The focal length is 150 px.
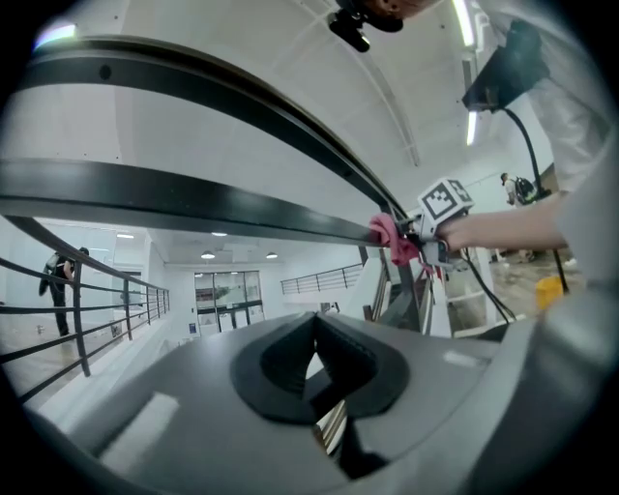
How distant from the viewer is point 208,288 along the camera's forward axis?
5501mm

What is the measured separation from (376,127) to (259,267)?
7.498 m

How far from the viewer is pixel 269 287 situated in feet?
24.323

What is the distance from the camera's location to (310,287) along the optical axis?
638.4 cm

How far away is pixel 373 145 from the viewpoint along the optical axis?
2790mm

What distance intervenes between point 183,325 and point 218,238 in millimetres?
3845

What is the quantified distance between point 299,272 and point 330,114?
631.6 centimetres

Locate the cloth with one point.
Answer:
[391,236]

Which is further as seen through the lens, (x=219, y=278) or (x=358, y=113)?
(x=219, y=278)

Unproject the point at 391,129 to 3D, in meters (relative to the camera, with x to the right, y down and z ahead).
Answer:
(1.738, -2.353, 2.403)

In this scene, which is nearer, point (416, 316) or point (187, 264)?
point (416, 316)

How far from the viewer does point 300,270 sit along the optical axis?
7031mm

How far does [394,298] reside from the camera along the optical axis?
3.621 meters

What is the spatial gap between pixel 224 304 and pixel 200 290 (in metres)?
1.246

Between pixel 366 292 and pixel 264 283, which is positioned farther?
pixel 264 283

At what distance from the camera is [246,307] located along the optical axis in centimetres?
644.6

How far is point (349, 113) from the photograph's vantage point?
208.7 centimetres

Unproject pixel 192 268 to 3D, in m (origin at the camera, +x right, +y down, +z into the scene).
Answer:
(-4.948, 1.218, 5.193)

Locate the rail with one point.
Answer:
[192, 87]
